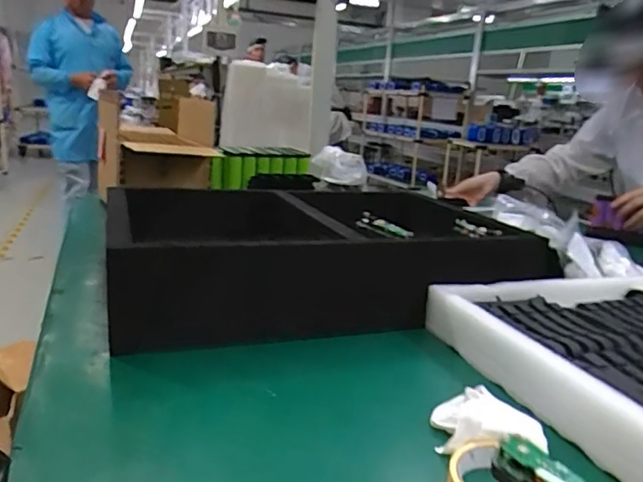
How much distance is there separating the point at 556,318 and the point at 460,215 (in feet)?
0.88

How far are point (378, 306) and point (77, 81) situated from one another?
90.57 inches

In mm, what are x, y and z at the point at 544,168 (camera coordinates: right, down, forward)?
(623, -202, 1484)

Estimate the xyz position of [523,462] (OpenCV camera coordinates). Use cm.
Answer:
(10.8, 11.9, 28.5)

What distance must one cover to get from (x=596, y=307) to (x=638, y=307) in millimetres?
57

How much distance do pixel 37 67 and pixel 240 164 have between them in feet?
5.88

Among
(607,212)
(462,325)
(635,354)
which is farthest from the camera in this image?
(607,212)

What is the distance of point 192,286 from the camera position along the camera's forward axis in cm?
90.8

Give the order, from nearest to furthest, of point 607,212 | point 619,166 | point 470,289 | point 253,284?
point 470,289 < point 253,284 < point 607,212 < point 619,166

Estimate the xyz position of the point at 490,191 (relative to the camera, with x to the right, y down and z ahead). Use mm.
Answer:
(466, -137, 1470)

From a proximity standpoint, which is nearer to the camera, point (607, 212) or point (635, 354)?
point (635, 354)

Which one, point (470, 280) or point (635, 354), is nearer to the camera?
point (635, 354)

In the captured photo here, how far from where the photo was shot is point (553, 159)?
1471mm

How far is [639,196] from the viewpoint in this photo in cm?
115.4

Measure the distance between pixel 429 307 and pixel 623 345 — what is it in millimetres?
209

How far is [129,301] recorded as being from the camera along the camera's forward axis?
1.00 m

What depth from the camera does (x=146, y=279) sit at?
962mm

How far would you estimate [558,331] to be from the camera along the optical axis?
581mm

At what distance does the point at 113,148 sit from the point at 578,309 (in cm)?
93.4

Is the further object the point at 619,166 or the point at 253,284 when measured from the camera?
the point at 619,166

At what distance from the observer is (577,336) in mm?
572

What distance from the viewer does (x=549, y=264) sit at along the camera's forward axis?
0.87 m

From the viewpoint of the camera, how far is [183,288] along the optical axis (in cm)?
92.1
